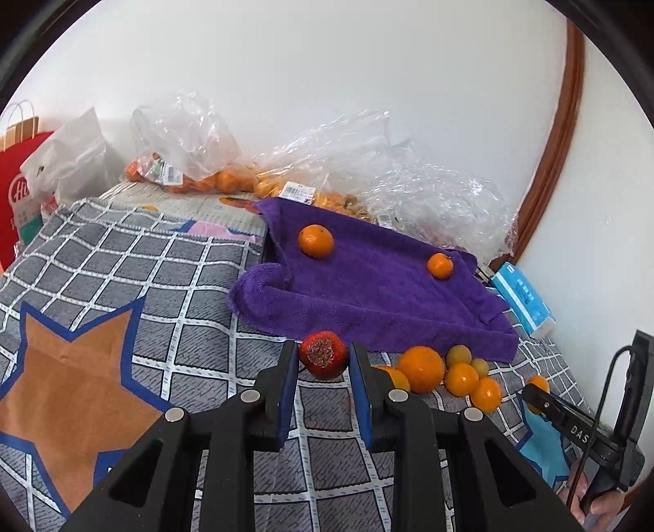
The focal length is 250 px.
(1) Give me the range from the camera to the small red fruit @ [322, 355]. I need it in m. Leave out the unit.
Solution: 0.109
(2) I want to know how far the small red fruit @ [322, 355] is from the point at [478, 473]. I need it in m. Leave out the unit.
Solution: 0.081
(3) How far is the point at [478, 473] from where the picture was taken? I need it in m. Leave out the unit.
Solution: 0.039
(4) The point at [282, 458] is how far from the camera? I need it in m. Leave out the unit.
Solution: 0.112
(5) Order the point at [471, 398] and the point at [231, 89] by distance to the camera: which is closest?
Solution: point at [471, 398]
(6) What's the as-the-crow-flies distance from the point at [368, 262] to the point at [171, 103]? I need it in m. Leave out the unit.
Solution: 0.344
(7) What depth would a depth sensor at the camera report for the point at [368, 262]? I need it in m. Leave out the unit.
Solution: 0.332
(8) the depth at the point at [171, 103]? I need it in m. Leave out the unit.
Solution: 0.211
